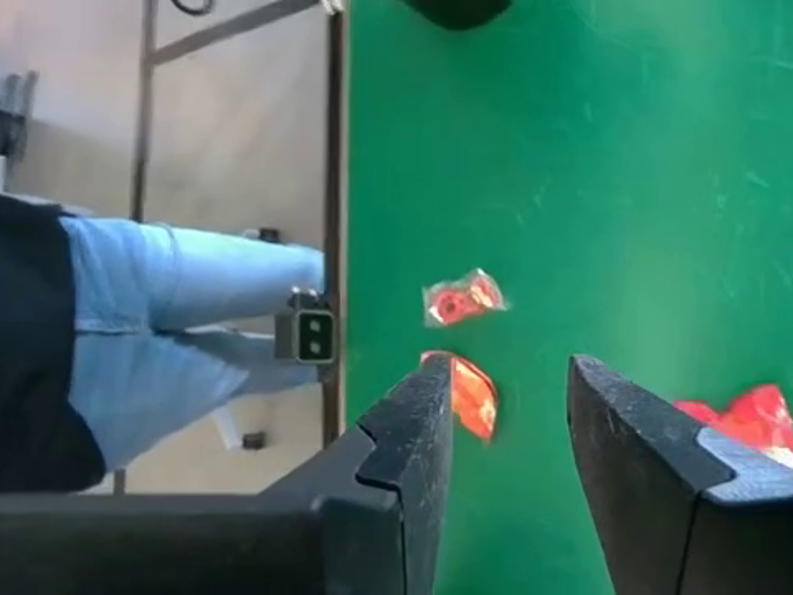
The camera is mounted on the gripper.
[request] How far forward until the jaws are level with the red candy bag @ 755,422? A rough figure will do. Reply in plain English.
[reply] 17 cm.
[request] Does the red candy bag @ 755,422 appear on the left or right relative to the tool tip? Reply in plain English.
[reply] I'd say right.
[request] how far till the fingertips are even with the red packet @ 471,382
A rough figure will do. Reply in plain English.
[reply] 25 cm forward.
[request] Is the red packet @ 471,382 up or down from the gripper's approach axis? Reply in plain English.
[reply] Shift down.
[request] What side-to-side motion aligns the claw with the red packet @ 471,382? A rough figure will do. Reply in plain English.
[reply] For the red packet @ 471,382: 1 cm left.
